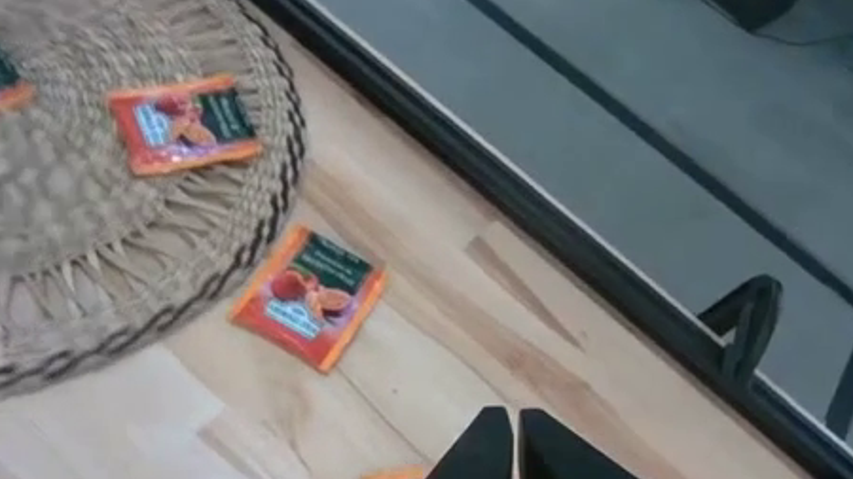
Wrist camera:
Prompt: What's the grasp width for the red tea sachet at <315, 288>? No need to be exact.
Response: Around 67 mm

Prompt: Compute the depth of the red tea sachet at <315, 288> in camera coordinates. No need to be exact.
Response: Around 364 mm

